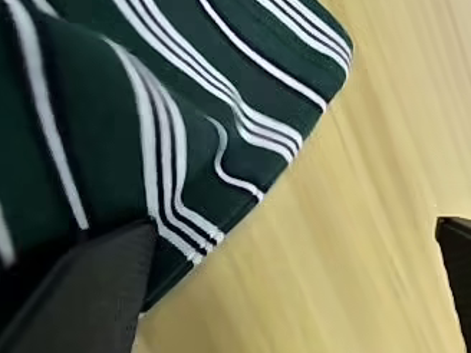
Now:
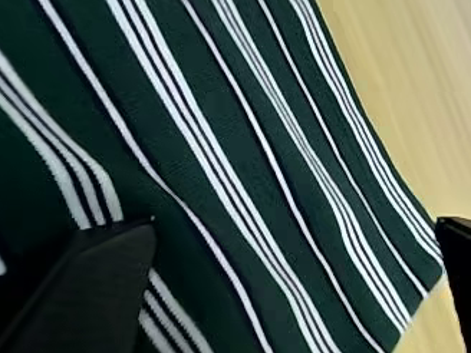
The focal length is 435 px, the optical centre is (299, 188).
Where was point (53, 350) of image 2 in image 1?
on the gripper
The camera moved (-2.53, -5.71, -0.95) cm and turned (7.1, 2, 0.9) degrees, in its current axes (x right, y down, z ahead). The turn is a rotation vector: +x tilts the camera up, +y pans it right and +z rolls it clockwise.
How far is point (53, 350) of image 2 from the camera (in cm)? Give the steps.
Match in image 1: it moves with the camera, so can't triangulate
Depth: about 6.2 cm
